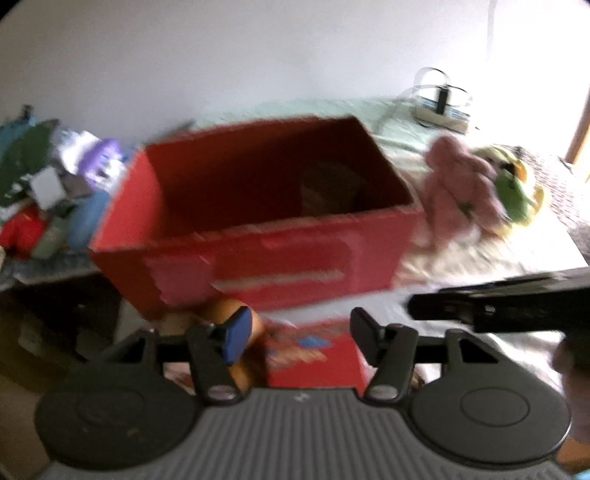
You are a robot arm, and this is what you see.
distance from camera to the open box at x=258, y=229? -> 20.4 centimetres
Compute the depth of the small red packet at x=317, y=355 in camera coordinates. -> 22.5 centimetres
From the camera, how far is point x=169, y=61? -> 53.6 centimetres
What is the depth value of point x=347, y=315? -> 29.5 centimetres
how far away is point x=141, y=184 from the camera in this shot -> 30.7 centimetres
